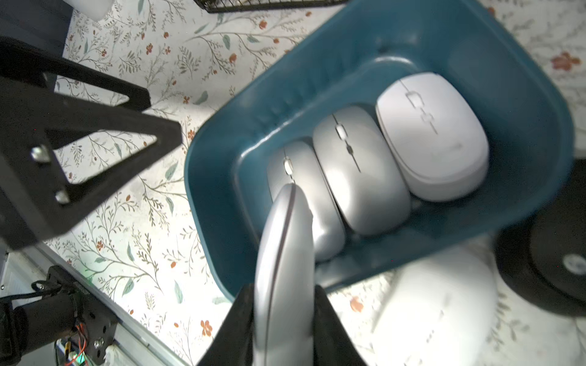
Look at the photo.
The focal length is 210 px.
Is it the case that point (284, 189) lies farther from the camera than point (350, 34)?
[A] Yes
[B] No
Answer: B
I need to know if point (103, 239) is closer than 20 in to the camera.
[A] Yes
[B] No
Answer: A
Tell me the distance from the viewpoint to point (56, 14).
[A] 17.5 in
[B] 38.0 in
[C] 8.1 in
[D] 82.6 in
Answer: A
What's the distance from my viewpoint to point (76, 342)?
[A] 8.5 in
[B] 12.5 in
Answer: B
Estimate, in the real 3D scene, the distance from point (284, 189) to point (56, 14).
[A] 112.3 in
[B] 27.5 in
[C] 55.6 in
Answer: B
